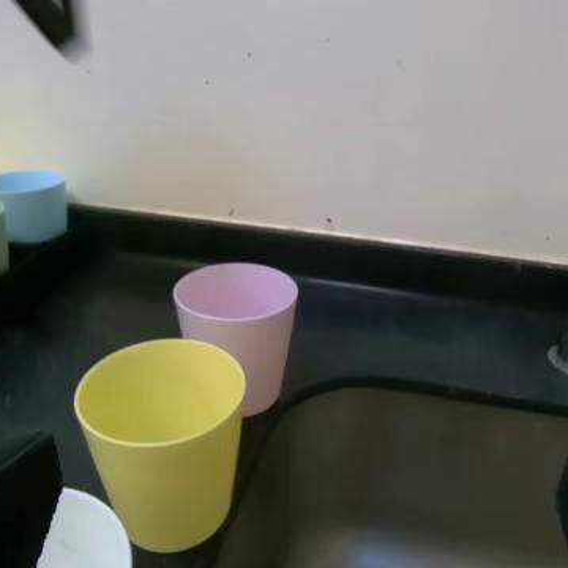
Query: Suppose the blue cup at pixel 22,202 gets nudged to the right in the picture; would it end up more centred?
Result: yes
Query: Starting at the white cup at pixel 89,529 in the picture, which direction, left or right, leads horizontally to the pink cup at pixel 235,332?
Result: right
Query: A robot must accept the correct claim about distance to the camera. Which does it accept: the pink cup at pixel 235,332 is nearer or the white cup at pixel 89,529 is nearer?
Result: the white cup is nearer
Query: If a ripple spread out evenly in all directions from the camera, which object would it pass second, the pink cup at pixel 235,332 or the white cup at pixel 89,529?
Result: the pink cup
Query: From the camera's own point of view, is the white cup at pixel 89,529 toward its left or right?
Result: left
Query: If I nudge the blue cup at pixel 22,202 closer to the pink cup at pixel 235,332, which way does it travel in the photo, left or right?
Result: right
